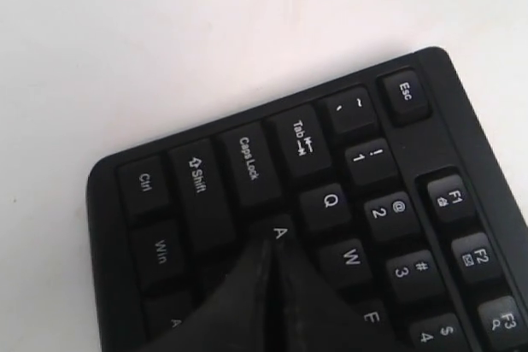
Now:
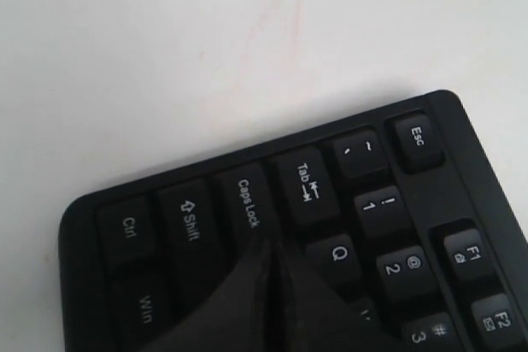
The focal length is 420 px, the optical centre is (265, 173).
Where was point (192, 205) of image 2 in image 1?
[199, 161]
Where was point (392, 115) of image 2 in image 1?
[383, 73]
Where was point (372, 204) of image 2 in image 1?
[362, 155]
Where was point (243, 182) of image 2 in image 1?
[244, 139]
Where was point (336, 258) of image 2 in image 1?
[327, 205]
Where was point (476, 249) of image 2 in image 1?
[458, 193]
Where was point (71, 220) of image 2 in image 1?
[96, 177]
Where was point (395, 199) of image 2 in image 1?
[383, 150]
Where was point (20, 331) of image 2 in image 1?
[57, 275]
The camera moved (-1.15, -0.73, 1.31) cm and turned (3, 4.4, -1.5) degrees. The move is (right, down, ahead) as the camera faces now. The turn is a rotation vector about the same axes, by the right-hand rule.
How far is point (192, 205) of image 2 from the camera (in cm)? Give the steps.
In image 1: (199, 161)
Lens distortion: small
Without the rotation = (199, 161) rotated by (-3, -4.4, 1.5) degrees = (166, 181)
Disparity in x = 166 − 192 = -26 px
Pixels from centre = 166 − 265 = -99 px
Depth = (focal length × move right − pixels from centre × move ahead) / disparity = (420 × (-1.15) − (-99) × 1.31) / (-26) = (-483 − (-129.69)) / (-26) = -353.31 / (-26) = 13.6 cm
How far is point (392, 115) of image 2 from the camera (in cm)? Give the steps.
In image 1: (383, 73)
Lens distortion: small
Without the rotation = (383, 73) rotated by (-3, -4.4, 1.5) degrees = (350, 100)
Disparity in x = 350 − 392 = -42 px
Pixels from centre = 350 − 265 = 85 px
Depth = (focal length × move right − pixels from centre × move ahead) / disparity = (420 × (-1.15) − 85 × 1.31) / (-42) = (-483 − 111.35) / (-42) = -594.35 / (-42) = 14.2 cm
